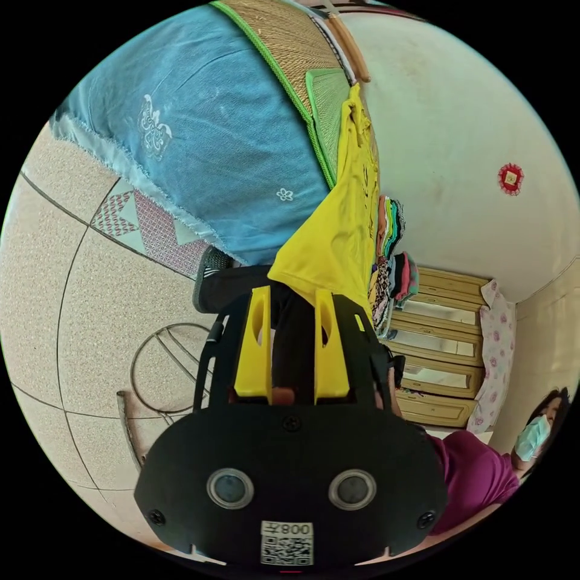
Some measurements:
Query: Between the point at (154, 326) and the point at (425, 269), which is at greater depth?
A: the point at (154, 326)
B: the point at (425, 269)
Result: B
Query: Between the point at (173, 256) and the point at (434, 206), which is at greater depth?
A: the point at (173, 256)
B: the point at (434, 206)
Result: B
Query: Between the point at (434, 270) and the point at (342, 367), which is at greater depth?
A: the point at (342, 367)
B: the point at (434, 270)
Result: B
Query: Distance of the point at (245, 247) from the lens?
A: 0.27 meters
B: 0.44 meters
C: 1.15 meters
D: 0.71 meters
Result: B
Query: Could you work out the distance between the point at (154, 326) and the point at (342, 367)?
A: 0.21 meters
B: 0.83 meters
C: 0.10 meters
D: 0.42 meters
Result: B
